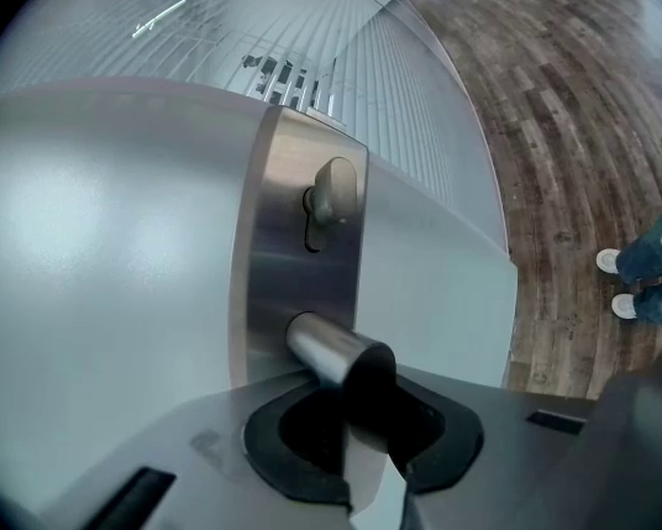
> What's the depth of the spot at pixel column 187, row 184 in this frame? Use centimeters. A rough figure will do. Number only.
13
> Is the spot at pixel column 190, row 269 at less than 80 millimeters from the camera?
nope
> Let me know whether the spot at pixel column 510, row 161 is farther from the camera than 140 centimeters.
nope
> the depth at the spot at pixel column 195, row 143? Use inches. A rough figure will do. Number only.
5
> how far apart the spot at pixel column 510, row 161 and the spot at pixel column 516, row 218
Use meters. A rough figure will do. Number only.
0.33
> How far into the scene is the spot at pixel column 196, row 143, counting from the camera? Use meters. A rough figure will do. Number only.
0.12
